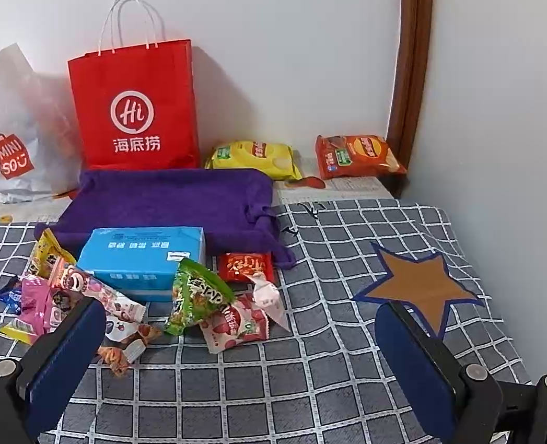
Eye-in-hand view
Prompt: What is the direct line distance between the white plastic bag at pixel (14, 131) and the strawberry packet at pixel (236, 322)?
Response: 53.4 cm

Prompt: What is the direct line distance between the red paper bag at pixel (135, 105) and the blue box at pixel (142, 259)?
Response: 32.2 cm

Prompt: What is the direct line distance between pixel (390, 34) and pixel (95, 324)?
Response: 75.5 cm

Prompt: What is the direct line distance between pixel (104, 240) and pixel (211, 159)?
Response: 31.2 cm

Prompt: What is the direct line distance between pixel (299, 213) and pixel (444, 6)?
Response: 51.9 cm

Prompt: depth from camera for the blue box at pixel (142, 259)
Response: 34.9 cm

